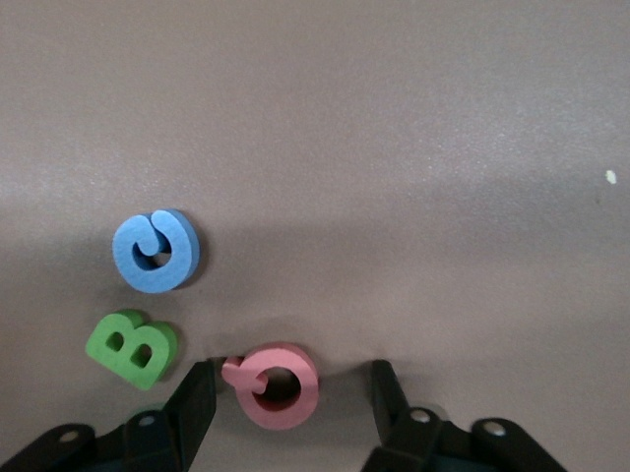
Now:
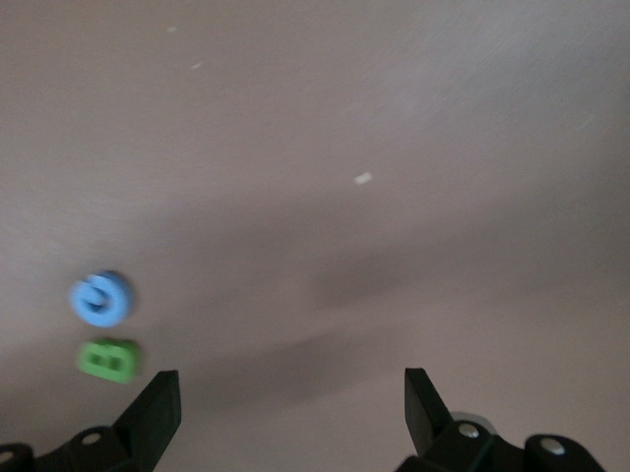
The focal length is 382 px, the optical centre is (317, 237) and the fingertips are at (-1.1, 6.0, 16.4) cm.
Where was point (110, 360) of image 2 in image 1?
[136, 348]
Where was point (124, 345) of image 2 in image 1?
[162, 328]
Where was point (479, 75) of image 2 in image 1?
out of view
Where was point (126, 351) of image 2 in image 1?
[162, 337]
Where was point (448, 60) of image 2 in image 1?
out of view
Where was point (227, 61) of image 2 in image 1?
out of view
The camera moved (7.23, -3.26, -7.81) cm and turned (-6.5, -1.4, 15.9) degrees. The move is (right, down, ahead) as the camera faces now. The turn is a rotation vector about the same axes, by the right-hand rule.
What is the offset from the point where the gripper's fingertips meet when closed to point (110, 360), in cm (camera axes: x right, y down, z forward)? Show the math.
In image 1: (136, 348)
Lens distortion: small
With the camera's turn undone = (136, 348) rotated by (6.5, 1.4, -15.9) degrees = (183, 344)
Parallax in x = 183 - 110 = 73 px
Pixels from centre = 183 - 317 = -134 px
Depth = (focal length · move right - pixels from centre · move ahead) / parallax = (382 · 7.23 - (-134) · (-7.81)) / 73 = (2761.86 - 1046.54) / 73 = 1715.32 / 73 = 23.5 cm
Right of the camera = (x - centre x) · depth / focal length = (110 - 317) · 23.5 / 382 = -12.7 cm
Down from the camera = (y - centre y) · depth / focal length = (360 - 237) · 23.5 / 382 = 7.6 cm
Offset = (right, down, depth) - fingertips = (-12.7, 7.6, 23.5) - (-1.1, 6.0, 16.4) = (-11.6, 1.6, 7.1) cm
Between the fingers? no
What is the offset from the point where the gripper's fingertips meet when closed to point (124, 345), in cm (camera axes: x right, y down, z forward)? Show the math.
In image 1: (162, 328)
Lens distortion: small
With the camera's turn undone = (162, 328) rotated by (6.5, 1.4, -15.9) degrees = (200, 319)
Parallax in x = 200 - 124 = 76 px
Pixels from centre = 200 - 317 = -117 px
Depth = (focal length · move right - pixels from centre · move ahead) / parallax = (382 · 7.23 - (-117) · (-7.81)) / 76 = (2761.86 - 913.77) / 76 = 1848.09 / 76 = 24.3 cm
Right of the camera ≈ -12.4 cm
Down from the camera ≈ 7.0 cm
Offset = (right, down, depth) - fingertips = (-12.4, 7.0, 24.3) - (-1.1, 6.0, 16.4) = (-11.3, 1.0, 7.9) cm
Between the fingers? no
